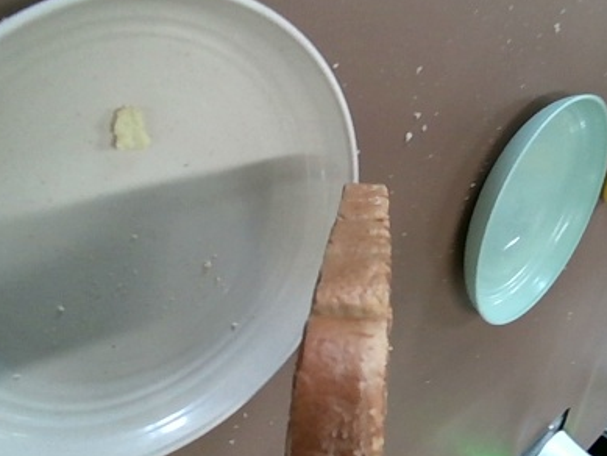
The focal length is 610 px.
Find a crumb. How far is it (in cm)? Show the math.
Position in the image: (131, 128)
Opposite edges: (131, 106), (131, 150)
Span in the image = 150 - 106 = 44 px
Actual span ≈ 1.5 cm
Depth = focal length × actual span / span in the image = 610 × 1.5 / 44 = 20.8 cm
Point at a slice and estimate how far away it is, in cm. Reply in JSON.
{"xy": [344, 341], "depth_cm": 11.7}
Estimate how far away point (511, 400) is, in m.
0.722
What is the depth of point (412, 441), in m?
0.551
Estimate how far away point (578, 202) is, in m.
0.552
